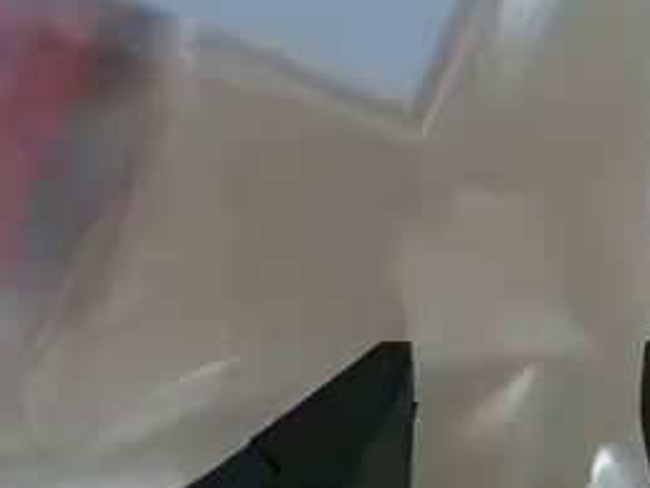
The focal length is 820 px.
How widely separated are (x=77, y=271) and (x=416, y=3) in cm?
7.4

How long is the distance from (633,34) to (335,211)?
0.213 ft

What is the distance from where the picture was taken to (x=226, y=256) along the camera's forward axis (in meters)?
0.133

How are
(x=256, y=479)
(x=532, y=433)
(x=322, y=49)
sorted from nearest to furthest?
(x=256, y=479) < (x=532, y=433) < (x=322, y=49)

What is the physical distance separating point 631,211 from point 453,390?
0.144 feet

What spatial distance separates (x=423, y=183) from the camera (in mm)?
137

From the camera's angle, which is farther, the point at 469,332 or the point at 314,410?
the point at 469,332

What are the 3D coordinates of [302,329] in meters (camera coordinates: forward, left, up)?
(0.130, 0.003, -0.013)

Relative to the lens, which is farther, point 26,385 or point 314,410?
point 26,385

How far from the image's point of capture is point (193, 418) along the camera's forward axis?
126 mm

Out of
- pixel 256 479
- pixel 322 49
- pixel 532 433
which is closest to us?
pixel 256 479

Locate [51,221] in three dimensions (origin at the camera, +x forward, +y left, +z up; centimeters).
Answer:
(13.5, 4.3, 0.4)

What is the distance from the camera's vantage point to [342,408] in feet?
0.274

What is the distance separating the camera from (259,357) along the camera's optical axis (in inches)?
5.05

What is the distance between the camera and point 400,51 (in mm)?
144

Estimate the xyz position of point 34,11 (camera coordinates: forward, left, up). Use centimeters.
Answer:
(14.6, 4.9, 4.0)

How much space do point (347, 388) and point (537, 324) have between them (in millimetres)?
51

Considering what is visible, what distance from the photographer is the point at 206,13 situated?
5.77 inches

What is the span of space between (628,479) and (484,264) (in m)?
0.041

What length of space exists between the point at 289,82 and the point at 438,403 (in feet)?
0.197

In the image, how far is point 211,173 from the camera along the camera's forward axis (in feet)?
0.452

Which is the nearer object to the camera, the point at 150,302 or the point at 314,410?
the point at 314,410

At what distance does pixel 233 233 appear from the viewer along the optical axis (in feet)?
0.442
